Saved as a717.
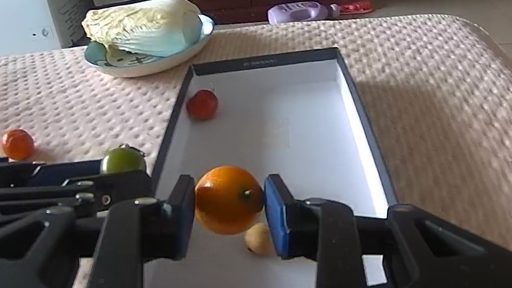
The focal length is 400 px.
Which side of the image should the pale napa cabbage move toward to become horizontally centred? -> right
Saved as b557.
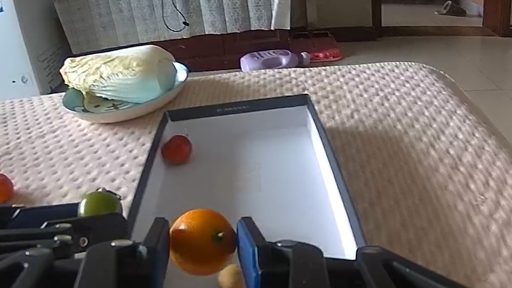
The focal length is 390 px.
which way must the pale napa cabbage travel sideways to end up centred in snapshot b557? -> right
